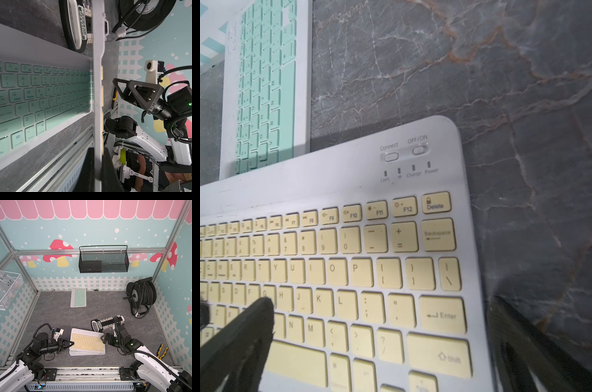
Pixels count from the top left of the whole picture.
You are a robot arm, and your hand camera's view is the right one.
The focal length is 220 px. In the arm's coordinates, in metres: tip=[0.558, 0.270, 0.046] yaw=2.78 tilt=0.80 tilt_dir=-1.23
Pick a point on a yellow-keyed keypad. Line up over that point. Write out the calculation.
Yellow-keyed keypad: at (329, 271)
Going straight down, the gripper lands at: (402, 302)
Offset right in the image ≈ -0.048 m
Offset up in the image ≈ 0.009 m
Image right, in the arm's axes = (cos(yaw), sin(yaw)) = (cos(2.78), sin(2.78)) = (-0.935, 0.354)
Image up, in the arm's axes = (-sin(yaw), cos(yaw)) = (-0.354, -0.935)
Move = offset right · image right + offset up · image up = -0.048 · (-0.935, 0.354) + 0.009 · (-0.354, -0.935) = (0.042, -0.025) m
Target = tip + move = (0.558, 0.270) + (0.042, -0.025) = (0.600, 0.245) m
Distance to move = √(0.042² + (-0.025)²) = 0.049 m
Already lined up (within 0.02 m)? 0.049 ≥ 0.02, so no
